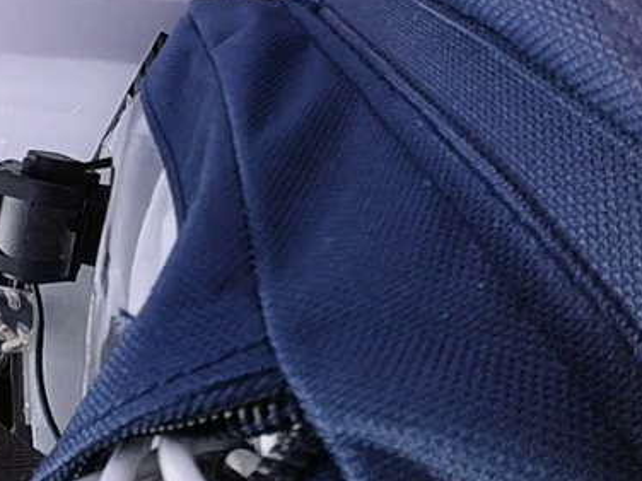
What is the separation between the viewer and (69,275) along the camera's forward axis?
0.371m

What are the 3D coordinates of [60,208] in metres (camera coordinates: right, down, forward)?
(-0.166, -0.019, 0.349)

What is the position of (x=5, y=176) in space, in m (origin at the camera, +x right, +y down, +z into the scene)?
(-0.199, -0.038, 0.332)

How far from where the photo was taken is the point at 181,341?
0.220ft

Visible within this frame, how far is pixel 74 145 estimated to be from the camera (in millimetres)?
637

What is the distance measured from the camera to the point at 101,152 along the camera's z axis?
0.615 metres

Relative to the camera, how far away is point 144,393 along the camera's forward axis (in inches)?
2.47

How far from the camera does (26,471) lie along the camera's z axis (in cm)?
7.3

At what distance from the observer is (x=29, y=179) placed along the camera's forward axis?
338 mm

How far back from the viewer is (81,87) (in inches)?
22.32

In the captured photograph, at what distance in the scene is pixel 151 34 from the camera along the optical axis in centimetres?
53.1
